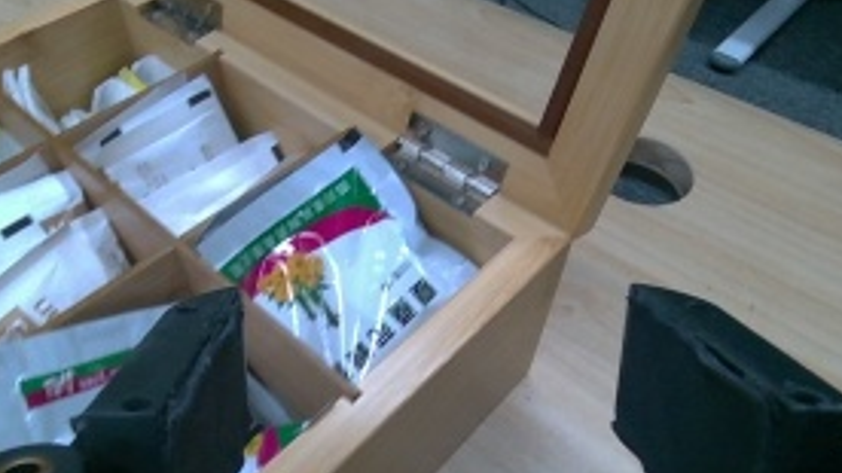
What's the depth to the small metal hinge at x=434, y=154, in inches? Depth: 8.4 in.
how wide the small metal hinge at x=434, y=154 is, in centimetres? 1.8 cm or so.
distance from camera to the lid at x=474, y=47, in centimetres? Somewhere near 38.3 cm.
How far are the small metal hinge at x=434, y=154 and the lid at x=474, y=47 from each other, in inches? I get 7.8 in.
